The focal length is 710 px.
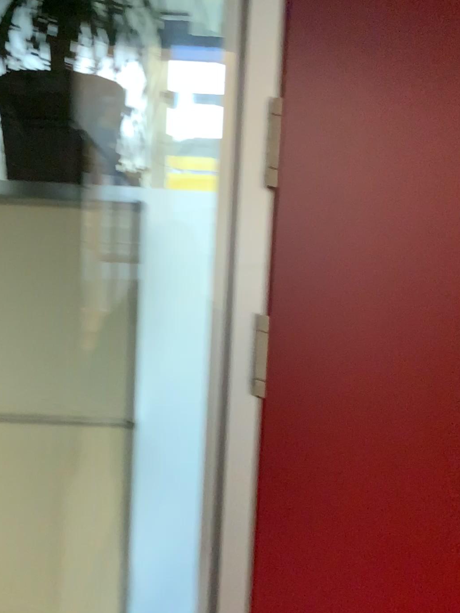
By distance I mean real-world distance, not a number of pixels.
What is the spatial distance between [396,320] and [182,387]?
1.13 ft

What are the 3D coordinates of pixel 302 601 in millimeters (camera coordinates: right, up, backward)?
(111, -450, -1068)

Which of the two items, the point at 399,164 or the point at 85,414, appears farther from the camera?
the point at 85,414

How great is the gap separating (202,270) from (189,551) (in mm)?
458

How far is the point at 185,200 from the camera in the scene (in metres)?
1.10

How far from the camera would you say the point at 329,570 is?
41.9 inches

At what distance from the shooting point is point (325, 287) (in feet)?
3.40

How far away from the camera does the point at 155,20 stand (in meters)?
1.31

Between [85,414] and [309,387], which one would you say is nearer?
[309,387]

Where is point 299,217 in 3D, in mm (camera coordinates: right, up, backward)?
(99, 128, -1028)

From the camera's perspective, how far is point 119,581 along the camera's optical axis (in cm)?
117

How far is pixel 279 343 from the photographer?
3.40 ft

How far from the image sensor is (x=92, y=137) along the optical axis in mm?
1269

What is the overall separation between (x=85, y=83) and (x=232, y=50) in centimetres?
35

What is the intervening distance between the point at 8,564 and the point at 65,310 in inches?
17.3

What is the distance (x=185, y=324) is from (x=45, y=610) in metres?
0.55

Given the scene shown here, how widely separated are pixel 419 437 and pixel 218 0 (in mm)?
715

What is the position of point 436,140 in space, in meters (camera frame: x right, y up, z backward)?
(0.29, 0.24, -1.03)

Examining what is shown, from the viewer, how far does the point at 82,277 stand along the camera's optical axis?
1.13m

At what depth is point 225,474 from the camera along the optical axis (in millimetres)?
1068
